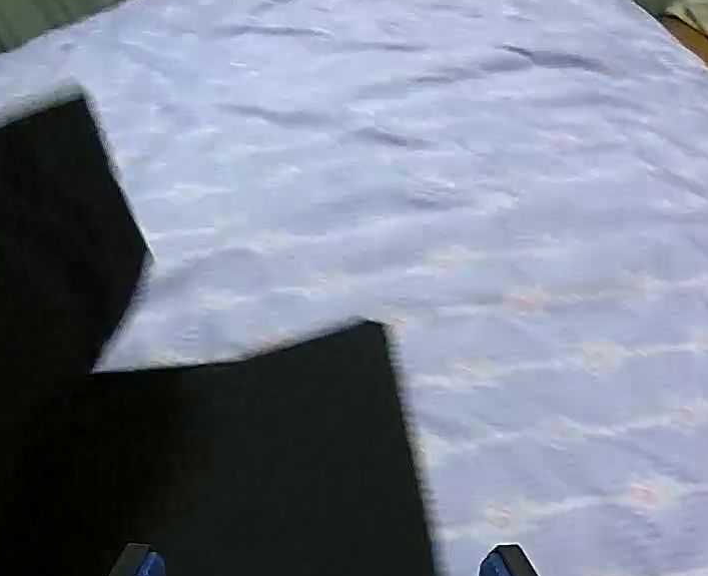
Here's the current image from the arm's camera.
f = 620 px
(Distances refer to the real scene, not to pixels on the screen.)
<question>What distance is there between pixel x=429, y=208 and pixel x=128, y=410?</question>
<answer>Estimated: 10.9 in.</answer>
<question>What distance is there between pixel x=460, y=215 and pixel x=599, y=4?</question>
<answer>Estimated: 23.3 in.</answer>
<question>What distance is there between pixel x=645, y=465 and pixel x=292, y=458?</question>
<answer>Estimated: 8.2 in.</answer>
<question>Is pixel x=599, y=4 further away from the camera than pixel x=645, y=465?</question>
<answer>Yes.</answer>
<question>How far off is pixel x=460, y=215 from whoever took this picture?</question>
<answer>Close to 19.2 in.</answer>
<question>Does pixel x=429, y=208 appear deeper in the image than pixel x=292, y=458?</question>
<answer>Yes.</answer>
<question>How far does the camera sit from pixel x=128, y=410?</question>
<answer>The camera is 15.7 in from pixel x=128, y=410.</answer>
